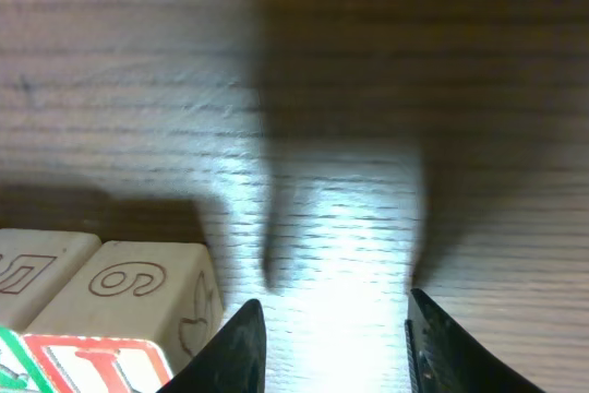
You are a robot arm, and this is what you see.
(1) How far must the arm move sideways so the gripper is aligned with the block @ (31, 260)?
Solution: Left 2.9 inches.
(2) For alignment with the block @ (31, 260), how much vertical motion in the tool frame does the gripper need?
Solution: Up 0.8 inches.
